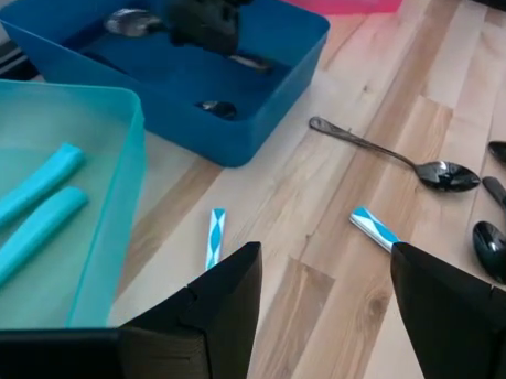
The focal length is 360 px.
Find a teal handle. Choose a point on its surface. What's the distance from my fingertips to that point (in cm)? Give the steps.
Where the fingertips would meet: at (327, 258), depth ≈ 11.0 cm
Teal handle: at (66, 202), depth ≈ 27.1 cm
Forward = object depth - fingertip depth = 27.1 - 11.0 = 16.1 cm
Right of the fingertips ≈ -18.4 cm
Down from the fingertips ≈ -1.5 cm
Total distance = √(forward² + right² + down²) = √(16.1² + (-18.4)² + (-1.5)²) = 24.5 cm
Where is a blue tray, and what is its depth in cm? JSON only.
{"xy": [179, 76], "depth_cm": 38.4}
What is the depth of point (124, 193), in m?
0.252
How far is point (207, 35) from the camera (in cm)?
26.3
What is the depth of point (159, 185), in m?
0.306
